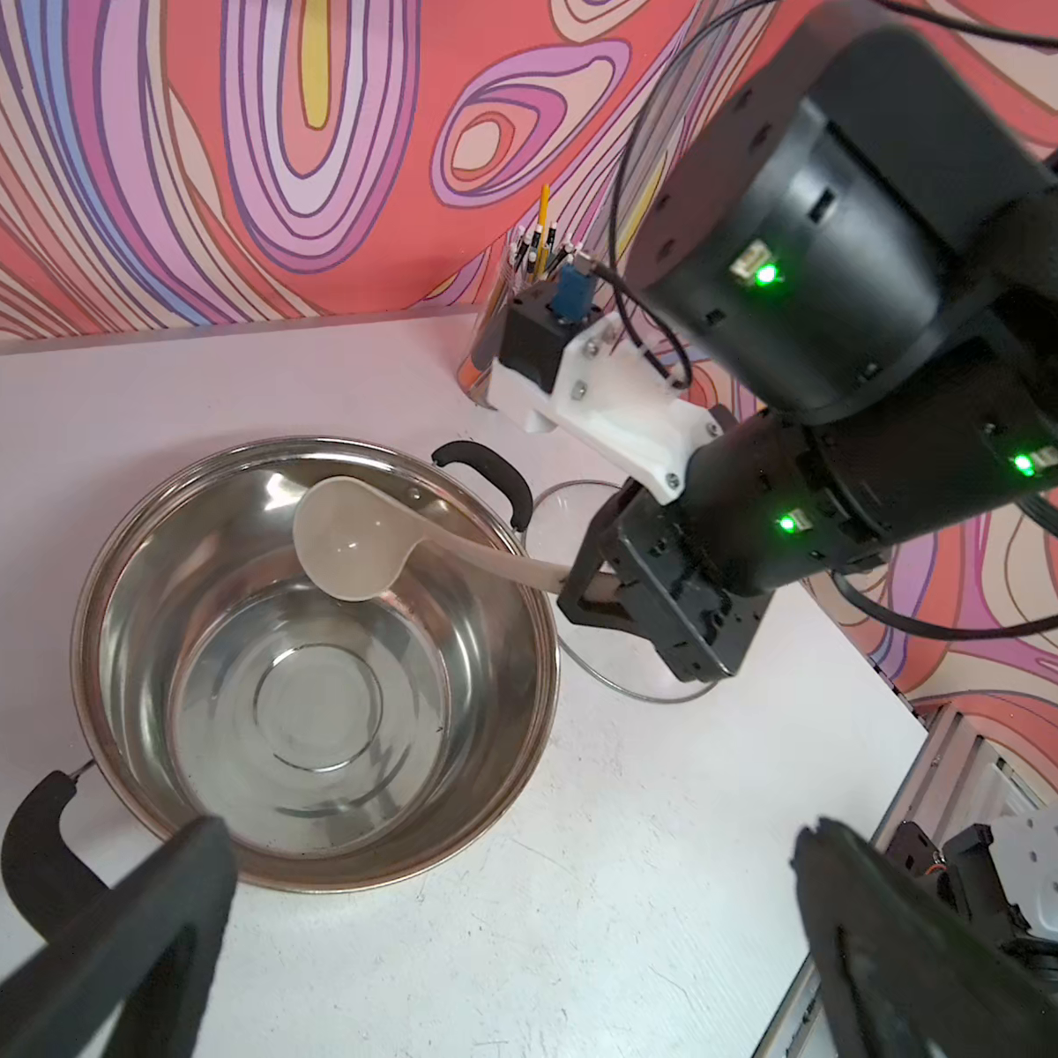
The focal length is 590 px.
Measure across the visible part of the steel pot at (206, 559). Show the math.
True size: about 25.5 cm
Opposite edges: (70, 664), (557, 664)
Size in pixels = 557 - 70 = 487 px
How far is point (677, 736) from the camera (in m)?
0.519
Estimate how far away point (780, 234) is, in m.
0.128
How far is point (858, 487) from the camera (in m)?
0.178
